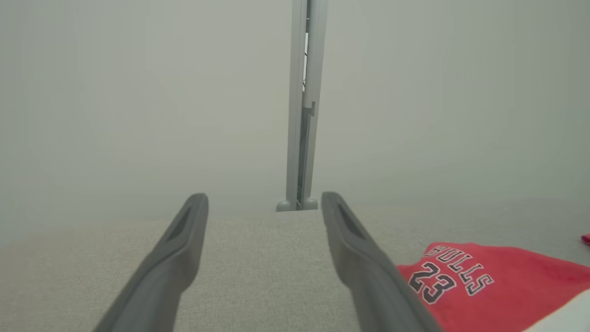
Prompt: closest to cam between point column 532, row 196 and the garment at column 507, row 302?
Response: the garment at column 507, row 302

Prompt: Point column 136, row 187 is how far from the camera? Use inches.
Response: 26.6 inches

Prompt: camera to point column 288, row 36 distance pls
Use inches.
Response: 24.9 inches

